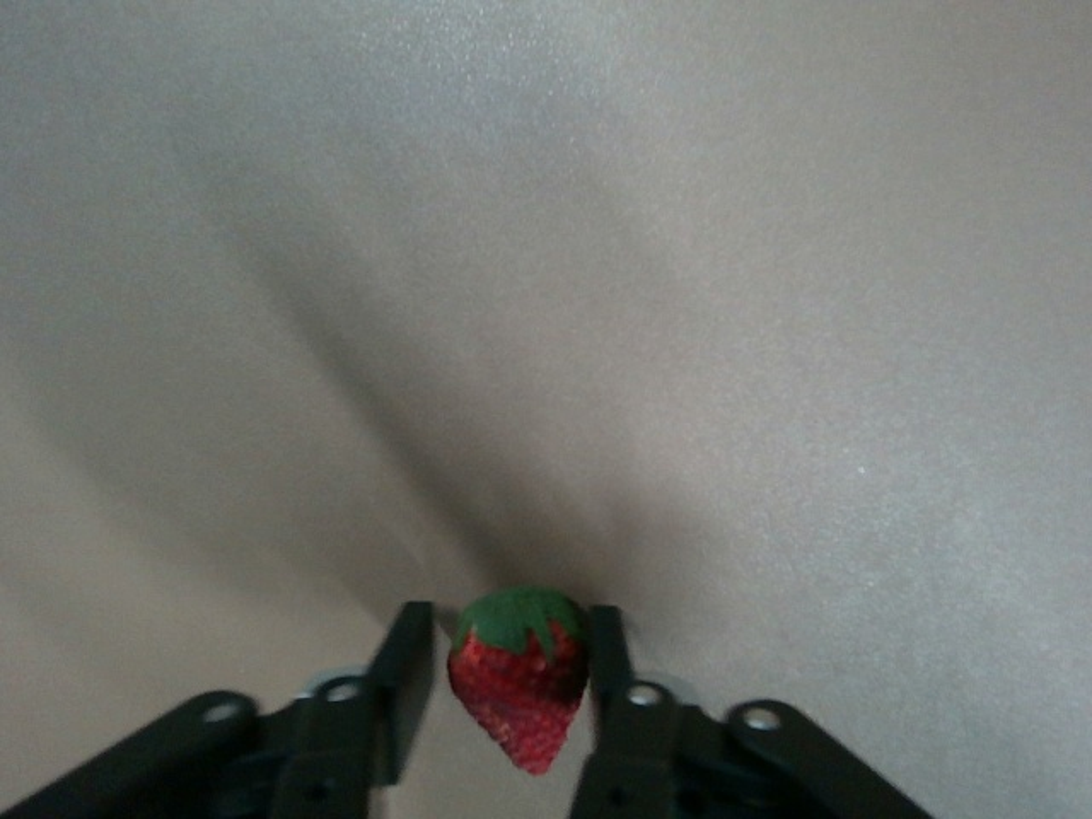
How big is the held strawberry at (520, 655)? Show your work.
Real span ≈ 3.2 cm
Edge pixels: (488, 732), (548, 591)
Span in the image = √((548 - 488)² + (732 - 591)²) = 153 px
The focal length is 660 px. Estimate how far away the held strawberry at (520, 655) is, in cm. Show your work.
Distance = focal length · real span / span in the image = 660 · 3.2 / 153 = 13.8 cm
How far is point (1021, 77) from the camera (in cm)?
13.1
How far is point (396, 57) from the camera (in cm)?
14.4
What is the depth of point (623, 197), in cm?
14.3
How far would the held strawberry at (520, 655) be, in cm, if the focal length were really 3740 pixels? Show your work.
Distance = focal length · real span / span in the image = 3740 · 3.2 / 153 = 78.2 cm
